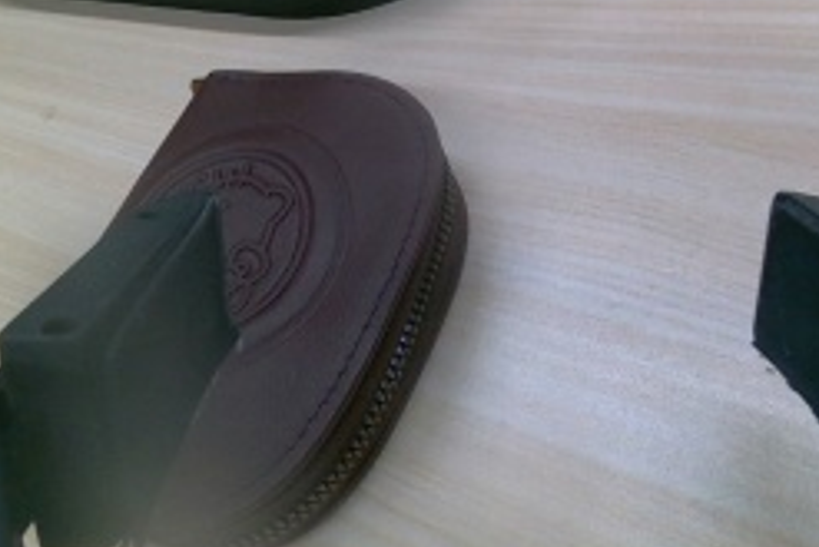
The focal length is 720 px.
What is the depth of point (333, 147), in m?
0.17
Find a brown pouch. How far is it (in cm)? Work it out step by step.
Pixel: (313, 147)
Edge pixels: (293, 74), (293, 535)
Span in pixels = 535 − 74 = 461 px
Physical span ≈ 10.6 cm
Distance = focal length × physical span / span in pixels = 720 × 10.6 / 461 = 16.6 cm
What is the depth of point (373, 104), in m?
0.17
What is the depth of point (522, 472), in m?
0.14
